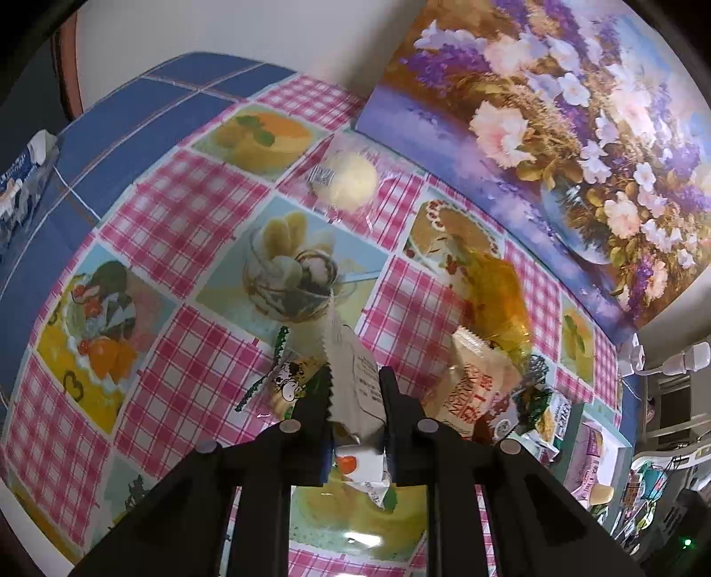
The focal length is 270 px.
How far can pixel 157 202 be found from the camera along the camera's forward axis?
7.23 inches

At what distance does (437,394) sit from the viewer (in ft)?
0.538

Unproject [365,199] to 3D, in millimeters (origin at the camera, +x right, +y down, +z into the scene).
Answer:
(10, -90, 221)

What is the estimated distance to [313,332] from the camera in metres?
0.191

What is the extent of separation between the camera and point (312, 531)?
5.47 inches

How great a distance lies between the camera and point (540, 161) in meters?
0.231

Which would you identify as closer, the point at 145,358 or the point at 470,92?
the point at 145,358

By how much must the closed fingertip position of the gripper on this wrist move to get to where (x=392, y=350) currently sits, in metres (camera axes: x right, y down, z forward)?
(0.029, 0.000, 0.074)

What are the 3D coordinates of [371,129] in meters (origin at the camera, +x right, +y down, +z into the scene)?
(0.020, -0.212, 0.280)

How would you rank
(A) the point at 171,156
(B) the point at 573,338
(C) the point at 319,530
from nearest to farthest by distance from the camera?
(C) the point at 319,530
(A) the point at 171,156
(B) the point at 573,338

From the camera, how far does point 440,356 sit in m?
0.216

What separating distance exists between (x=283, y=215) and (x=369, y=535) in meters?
0.264

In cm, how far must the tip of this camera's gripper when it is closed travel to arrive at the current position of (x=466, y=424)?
8.1

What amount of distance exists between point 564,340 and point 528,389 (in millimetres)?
115

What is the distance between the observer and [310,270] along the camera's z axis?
207 millimetres

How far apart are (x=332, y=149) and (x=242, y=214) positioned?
96 mm

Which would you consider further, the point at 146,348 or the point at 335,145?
the point at 335,145

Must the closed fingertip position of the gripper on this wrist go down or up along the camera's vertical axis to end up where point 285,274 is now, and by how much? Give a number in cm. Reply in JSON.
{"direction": "up", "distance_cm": 5.7}

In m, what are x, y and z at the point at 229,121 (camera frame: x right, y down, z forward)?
(-0.145, -0.212, 0.239)

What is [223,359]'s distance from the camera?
165mm

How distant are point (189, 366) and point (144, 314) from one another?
5.5 cm

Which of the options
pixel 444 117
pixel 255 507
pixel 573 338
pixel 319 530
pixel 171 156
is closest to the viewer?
pixel 255 507

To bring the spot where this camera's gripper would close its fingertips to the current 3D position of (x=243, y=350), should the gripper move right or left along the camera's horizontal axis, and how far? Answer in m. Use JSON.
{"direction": "left", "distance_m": 0.074}

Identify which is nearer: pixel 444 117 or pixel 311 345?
pixel 311 345

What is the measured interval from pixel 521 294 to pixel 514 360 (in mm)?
56

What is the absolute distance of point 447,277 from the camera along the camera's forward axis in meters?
0.246

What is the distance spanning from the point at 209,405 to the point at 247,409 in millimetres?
26
